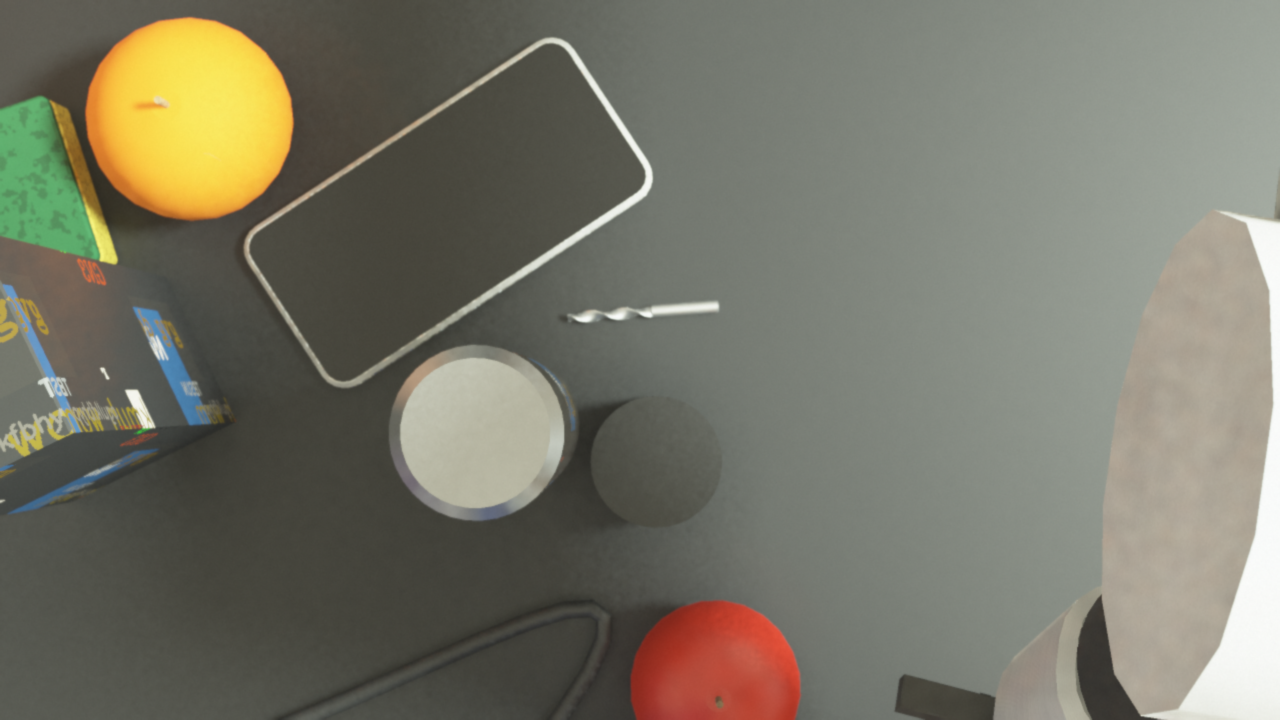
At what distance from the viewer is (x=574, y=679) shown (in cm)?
65.5

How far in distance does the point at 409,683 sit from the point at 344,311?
141mm

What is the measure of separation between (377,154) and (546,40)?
0.249 feet

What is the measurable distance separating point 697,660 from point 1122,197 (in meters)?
0.238

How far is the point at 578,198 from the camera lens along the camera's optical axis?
2.149 ft

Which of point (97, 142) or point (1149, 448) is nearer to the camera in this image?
point (1149, 448)

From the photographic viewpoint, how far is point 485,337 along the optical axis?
66.2 cm

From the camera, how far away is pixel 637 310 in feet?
2.158

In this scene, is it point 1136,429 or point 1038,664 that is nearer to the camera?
point 1136,429

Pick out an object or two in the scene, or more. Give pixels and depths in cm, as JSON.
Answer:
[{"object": "cylinder", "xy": [656, 461], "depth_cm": 61.9}]

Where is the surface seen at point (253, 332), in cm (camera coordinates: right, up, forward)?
(-14.5, 1.0, 66.2)

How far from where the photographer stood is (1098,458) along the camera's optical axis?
66.1 centimetres

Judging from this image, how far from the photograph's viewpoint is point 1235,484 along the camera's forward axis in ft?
1.018

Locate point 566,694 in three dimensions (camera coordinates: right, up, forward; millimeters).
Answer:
(-27, -124, 654)

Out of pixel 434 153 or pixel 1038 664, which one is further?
pixel 434 153

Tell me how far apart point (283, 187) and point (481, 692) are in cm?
20.4

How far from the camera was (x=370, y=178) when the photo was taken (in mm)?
655

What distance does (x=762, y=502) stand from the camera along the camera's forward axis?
661 mm
